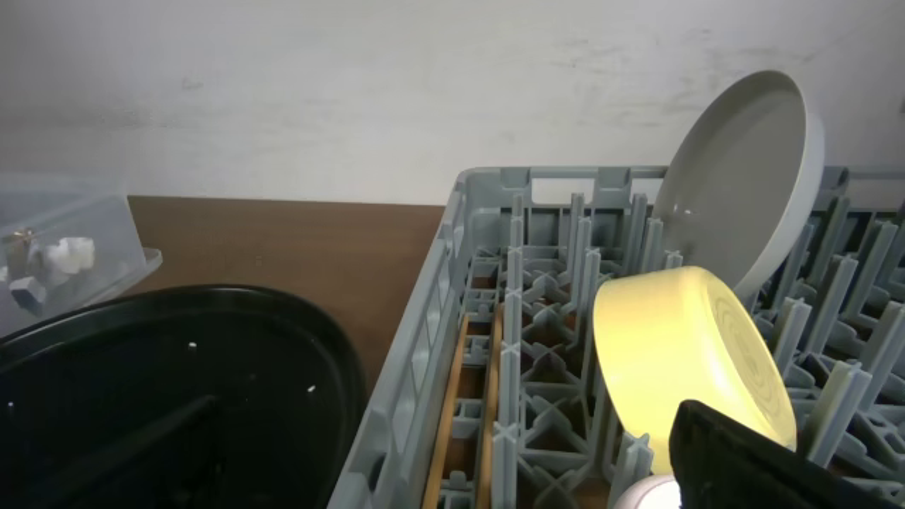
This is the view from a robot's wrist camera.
How much approach distance remains between the fingertips and the bowl at column 693, row 355? Roughly is fine.
=> Approximately 3 in.
Compared with the jaws, is the bowl at column 693, row 355 on the left or the right?
=> Looks like right.
